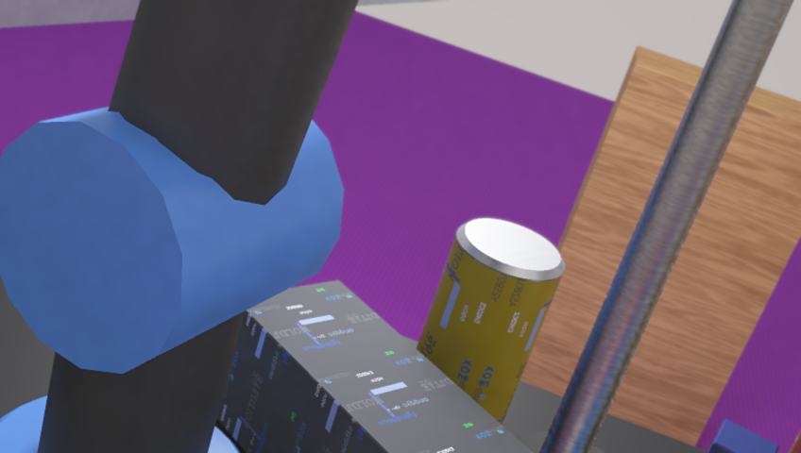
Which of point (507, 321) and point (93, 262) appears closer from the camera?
point (93, 262)

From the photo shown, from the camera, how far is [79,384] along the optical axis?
1.441 ft

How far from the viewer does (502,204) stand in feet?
11.29

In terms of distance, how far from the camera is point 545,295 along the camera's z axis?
61.3 cm

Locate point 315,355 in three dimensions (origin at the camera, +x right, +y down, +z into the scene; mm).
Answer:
(-43, 66, 554)

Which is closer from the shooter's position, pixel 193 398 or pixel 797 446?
pixel 193 398

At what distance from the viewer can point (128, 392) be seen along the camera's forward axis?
0.43m

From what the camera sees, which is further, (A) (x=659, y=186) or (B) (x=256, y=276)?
(B) (x=256, y=276)

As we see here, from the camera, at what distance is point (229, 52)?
36.7cm

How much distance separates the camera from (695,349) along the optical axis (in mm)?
2355

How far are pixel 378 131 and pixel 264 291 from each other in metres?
3.29

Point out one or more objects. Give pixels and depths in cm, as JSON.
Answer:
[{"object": "can", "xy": [490, 310], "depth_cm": 60.8}]

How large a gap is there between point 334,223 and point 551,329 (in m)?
2.00

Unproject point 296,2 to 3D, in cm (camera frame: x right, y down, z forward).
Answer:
(-3.5, -7.5, 36.2)

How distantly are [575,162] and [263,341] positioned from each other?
3529 millimetres

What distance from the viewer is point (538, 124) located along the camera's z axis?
14.088 ft

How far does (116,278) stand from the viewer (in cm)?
39.1

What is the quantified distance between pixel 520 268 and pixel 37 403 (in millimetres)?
262
